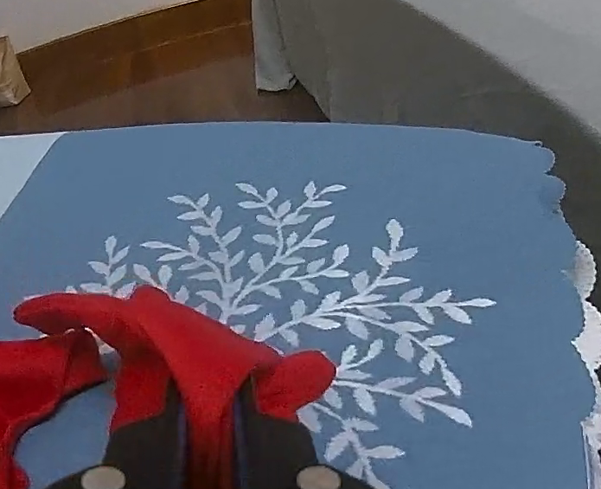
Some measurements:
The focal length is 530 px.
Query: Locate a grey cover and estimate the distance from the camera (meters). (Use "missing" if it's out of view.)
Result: (553,30), 0.543 m
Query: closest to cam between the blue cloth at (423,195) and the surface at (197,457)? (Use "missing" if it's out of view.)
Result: the surface at (197,457)
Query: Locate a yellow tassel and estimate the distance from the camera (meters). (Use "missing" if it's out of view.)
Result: missing
